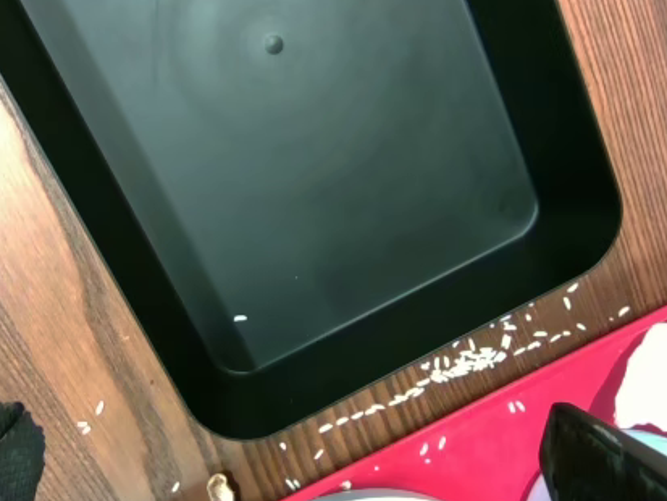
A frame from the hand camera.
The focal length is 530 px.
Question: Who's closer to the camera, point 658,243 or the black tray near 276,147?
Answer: black tray near 276,147

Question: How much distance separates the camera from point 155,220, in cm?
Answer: 21.4

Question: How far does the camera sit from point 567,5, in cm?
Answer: 24.0

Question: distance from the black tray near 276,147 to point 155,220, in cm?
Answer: 5.9

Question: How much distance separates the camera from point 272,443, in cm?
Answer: 24.7

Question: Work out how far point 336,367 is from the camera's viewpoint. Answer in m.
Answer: 0.221

